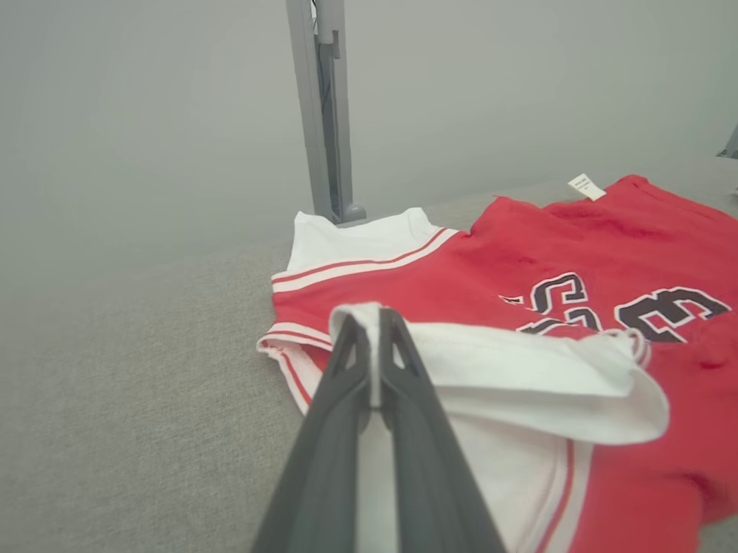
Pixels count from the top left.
Has the grey post located at (329,104) got more than 0.25m of space between it and the camera? Return a boolean. true
Find the distance between pixel (610,460) and the camera. 0.147m
Can you tell me which is farther away, pixel (714,420) or pixel (543,397)? pixel (714,420)
Depth order question: does pixel (346,120) come after pixel (224,475) going away from the camera? Return a boolean. true
How far is pixel (137,114) from where the picture was taken? 0.466m
Distance from camera to pixel (270,50): does it exceed 0.3m? Return a boolean. true
Can you measure the grey post located at (329,104) to pixel (714,420)? 0.553m
